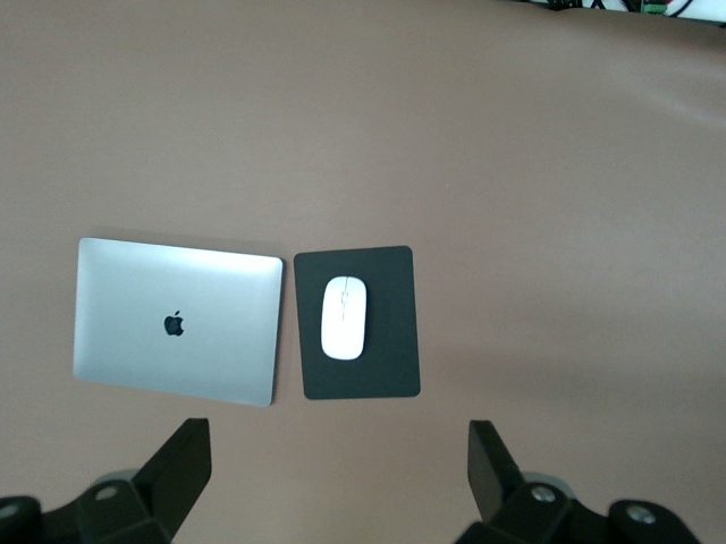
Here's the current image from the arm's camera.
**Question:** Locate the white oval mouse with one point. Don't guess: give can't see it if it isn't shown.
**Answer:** (343, 319)

